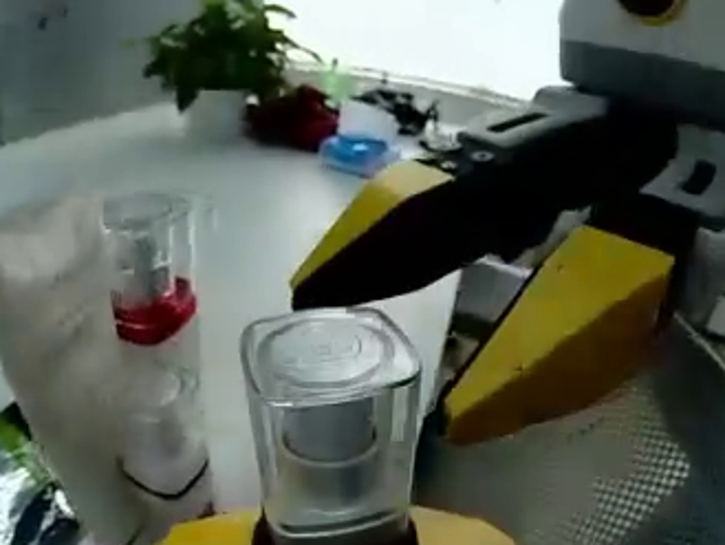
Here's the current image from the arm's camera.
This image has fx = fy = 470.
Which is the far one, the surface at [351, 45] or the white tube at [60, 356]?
The surface at [351, 45]
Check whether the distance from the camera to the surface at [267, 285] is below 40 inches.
Yes
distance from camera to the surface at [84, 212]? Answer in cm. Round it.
13 centimeters
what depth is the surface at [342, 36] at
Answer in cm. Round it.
215 centimeters
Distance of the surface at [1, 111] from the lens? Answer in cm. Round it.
243 centimeters
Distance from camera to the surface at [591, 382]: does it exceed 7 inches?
No
